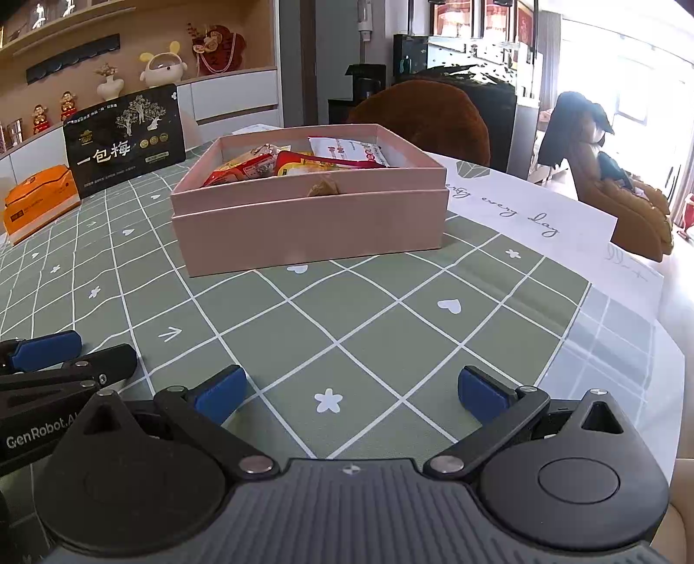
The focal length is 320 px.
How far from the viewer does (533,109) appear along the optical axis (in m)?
1.603

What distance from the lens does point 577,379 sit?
14.6 centimetres

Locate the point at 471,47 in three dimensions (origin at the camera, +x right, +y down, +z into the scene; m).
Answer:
(0.819, -1.679, 1.632)

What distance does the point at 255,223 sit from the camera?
0.207 metres

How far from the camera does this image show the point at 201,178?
0.252 m

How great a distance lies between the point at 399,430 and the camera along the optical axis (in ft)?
0.434

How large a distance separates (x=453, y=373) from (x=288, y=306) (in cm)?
10.4

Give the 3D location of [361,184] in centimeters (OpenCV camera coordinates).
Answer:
(0.7, -7.2, 20.7)

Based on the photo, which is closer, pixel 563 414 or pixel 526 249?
pixel 563 414

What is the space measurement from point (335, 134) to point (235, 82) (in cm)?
116.0

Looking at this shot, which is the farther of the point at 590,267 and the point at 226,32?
the point at 226,32

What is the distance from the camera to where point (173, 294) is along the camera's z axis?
0.205 m

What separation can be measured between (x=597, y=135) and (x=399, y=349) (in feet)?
6.772

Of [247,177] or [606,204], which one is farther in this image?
[606,204]

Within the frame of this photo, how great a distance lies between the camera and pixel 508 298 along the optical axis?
201mm

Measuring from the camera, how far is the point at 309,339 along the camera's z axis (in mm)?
175

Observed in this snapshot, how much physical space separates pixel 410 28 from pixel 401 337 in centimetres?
264.1

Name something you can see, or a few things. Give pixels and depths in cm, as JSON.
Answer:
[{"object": "pale paper", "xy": [534, 213], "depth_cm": 30.6}, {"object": "snacks", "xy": [286, 163], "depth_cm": 26.2}, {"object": "green checked cloth", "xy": [347, 321], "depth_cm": 18.6}]
